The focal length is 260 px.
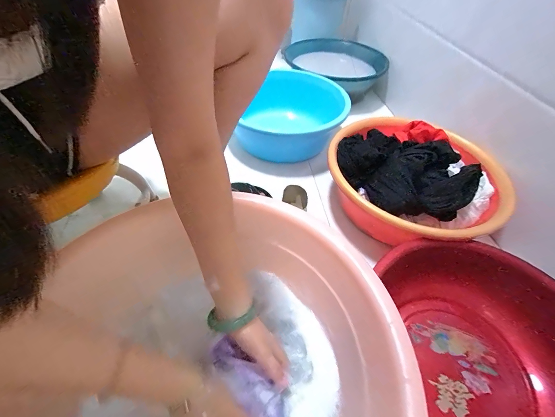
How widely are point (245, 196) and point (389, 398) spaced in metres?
0.305

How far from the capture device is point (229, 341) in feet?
1.248

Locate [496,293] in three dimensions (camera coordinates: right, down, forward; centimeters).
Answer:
(38.0, 14.8, 45.0)

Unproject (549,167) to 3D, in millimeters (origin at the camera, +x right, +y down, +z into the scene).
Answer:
(580, -88, 553)

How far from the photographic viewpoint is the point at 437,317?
48.3cm

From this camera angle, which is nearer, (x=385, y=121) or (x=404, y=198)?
(x=404, y=198)

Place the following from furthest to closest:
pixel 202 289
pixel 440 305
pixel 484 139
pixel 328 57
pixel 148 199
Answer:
pixel 328 57 → pixel 484 139 → pixel 148 199 → pixel 440 305 → pixel 202 289

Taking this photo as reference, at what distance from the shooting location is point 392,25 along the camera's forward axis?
40.18 inches

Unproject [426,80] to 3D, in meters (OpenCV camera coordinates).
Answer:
(0.498, -0.426, 0.869)

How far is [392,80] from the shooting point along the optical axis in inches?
40.09

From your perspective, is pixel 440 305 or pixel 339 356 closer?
pixel 339 356

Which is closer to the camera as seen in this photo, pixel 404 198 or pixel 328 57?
pixel 404 198

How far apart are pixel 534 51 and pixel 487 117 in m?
0.152

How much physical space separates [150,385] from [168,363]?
1.08 inches

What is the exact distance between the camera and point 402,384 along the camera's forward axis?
25.9 cm

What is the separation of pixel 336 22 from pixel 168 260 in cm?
117.5

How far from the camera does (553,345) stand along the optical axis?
1.311ft

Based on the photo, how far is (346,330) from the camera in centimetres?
37.2

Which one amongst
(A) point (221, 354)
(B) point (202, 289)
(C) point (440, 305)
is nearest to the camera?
(A) point (221, 354)

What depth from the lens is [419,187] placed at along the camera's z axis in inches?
19.52

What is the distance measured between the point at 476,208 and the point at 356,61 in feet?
2.627

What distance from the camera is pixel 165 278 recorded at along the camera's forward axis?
0.427 m

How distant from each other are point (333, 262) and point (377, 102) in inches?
35.31
